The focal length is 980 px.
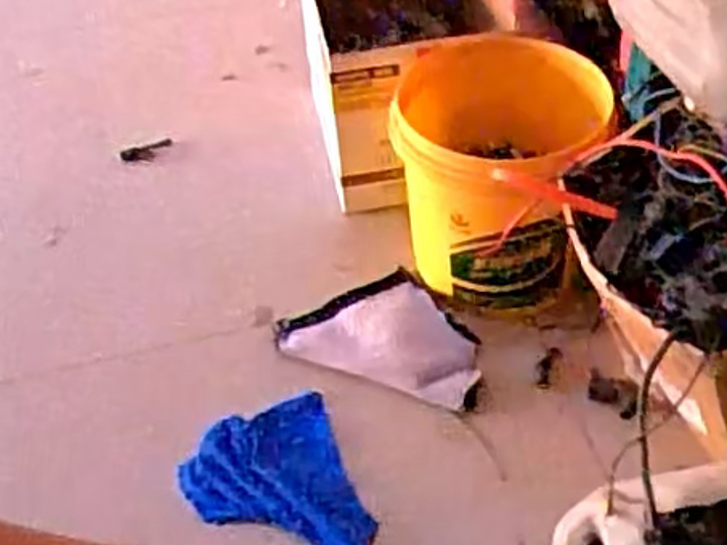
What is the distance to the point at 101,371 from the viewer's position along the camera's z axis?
3.941 ft

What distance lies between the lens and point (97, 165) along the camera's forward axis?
1.452 metres

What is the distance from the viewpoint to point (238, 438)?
113.1 cm

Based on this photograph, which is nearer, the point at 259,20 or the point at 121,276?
the point at 121,276

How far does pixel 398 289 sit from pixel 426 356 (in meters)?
0.110

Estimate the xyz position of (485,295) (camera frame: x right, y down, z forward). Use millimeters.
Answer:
(148, 29, 1192)

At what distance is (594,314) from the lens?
1164mm

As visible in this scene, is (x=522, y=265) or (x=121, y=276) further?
(x=121, y=276)

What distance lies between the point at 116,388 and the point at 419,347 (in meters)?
0.344

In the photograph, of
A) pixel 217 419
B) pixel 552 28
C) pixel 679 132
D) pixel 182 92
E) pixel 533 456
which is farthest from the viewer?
pixel 182 92

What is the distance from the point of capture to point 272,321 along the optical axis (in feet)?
3.960

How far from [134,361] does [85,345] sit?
0.237ft

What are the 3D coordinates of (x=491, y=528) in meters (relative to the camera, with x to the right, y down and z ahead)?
(0.136, 0.267, 1.047)

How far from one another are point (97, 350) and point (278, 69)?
21.65 inches

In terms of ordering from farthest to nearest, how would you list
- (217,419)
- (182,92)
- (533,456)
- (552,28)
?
(182,92)
(552,28)
(217,419)
(533,456)

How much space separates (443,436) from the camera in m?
1.097

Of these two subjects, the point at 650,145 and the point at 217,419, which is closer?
the point at 650,145

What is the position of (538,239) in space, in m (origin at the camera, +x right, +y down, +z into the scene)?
(0.195, -0.036, 1.086)

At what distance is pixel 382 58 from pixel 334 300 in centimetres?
29.9

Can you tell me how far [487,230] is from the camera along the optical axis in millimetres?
1118

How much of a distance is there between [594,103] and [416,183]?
226 millimetres

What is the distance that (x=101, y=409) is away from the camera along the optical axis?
46.24 inches

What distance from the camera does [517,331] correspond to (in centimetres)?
118.9
